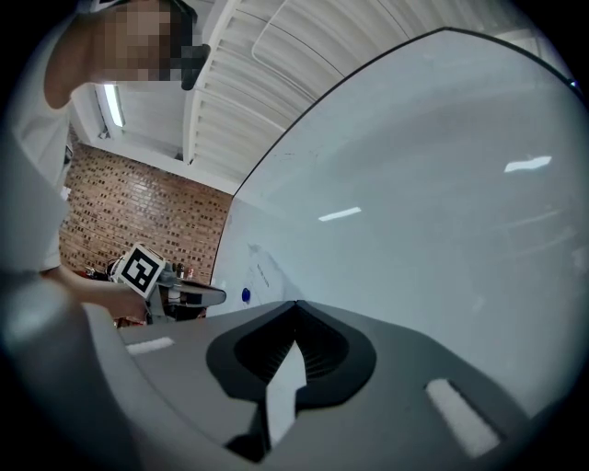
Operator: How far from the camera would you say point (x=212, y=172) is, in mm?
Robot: 1974
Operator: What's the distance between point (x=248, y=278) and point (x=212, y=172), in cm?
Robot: 238.7
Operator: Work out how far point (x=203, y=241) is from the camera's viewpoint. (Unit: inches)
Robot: 65.5
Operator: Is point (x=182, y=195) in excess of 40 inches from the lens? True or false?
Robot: true
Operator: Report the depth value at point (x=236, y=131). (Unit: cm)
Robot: 139.7
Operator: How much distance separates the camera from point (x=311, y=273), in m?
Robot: 0.156
